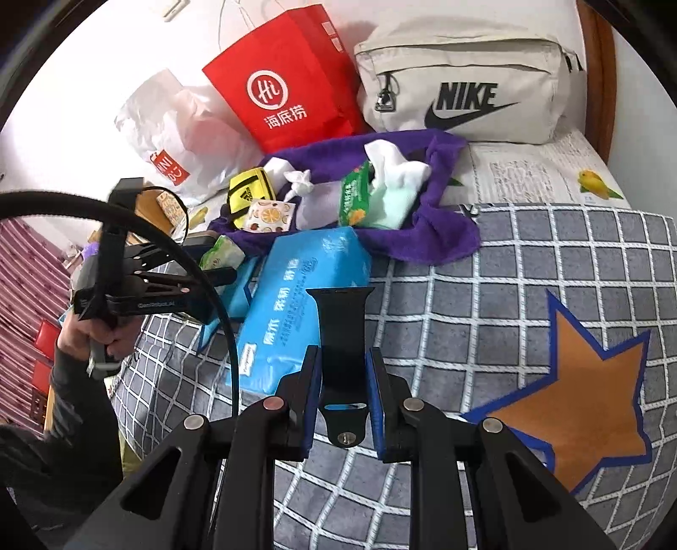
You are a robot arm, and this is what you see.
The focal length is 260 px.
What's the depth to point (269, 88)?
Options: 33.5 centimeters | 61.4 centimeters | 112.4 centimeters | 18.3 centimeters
33.5 centimeters
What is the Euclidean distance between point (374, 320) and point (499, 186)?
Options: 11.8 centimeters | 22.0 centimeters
22.0 centimeters
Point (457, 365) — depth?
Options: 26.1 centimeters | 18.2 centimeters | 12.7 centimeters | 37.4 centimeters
18.2 centimeters
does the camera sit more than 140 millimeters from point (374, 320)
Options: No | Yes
Yes
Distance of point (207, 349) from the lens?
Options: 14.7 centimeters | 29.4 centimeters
29.4 centimeters
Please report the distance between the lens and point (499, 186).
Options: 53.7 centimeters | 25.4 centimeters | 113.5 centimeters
25.4 centimeters
